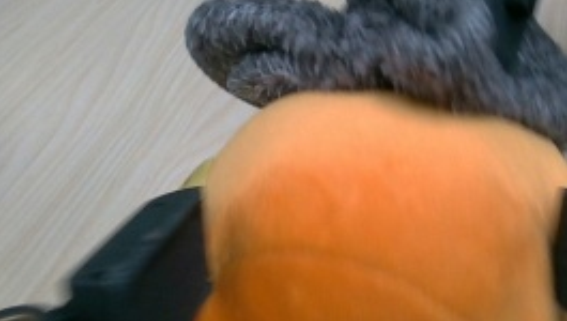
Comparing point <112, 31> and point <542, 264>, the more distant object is point <112, 31>.
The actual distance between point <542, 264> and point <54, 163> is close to 28.0 cm.
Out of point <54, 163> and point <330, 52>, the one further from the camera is point <54, 163>.
